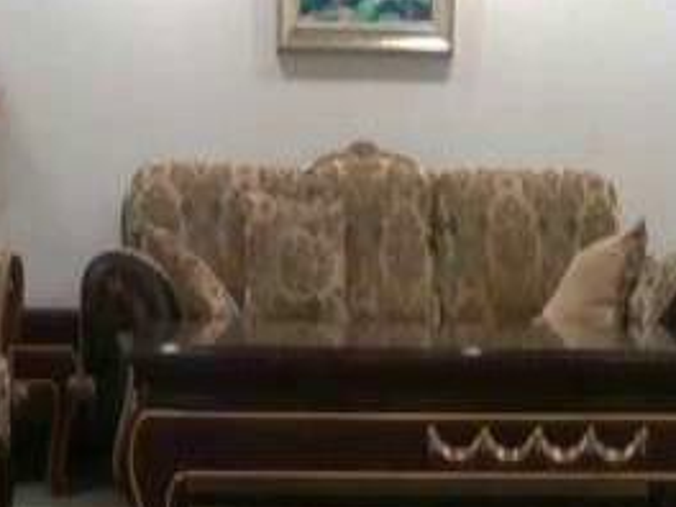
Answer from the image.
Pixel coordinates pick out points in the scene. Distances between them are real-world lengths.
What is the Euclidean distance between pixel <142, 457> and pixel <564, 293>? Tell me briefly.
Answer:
Roughly 2.15 m in a straight line.
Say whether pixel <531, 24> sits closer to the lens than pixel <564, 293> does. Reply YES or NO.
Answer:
NO
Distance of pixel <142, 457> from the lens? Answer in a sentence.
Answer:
I'd say 1.60 m.
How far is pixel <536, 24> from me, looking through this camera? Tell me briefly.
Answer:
Close to 3.93 m.
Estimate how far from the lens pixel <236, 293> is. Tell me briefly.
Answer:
3.27 m.
